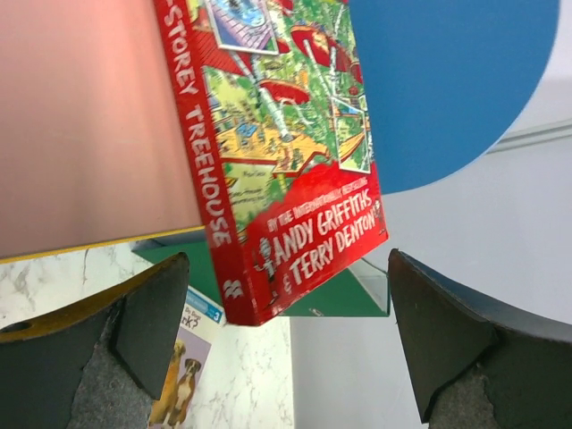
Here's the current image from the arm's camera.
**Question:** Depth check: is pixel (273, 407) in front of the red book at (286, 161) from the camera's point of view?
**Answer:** nope

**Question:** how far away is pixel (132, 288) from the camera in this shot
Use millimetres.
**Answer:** 100 millimetres

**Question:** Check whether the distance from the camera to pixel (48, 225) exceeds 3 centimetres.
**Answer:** yep

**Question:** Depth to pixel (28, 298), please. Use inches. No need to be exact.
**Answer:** 16 inches

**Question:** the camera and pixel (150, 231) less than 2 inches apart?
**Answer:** nope

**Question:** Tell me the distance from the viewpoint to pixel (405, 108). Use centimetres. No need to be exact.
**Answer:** 22 centimetres

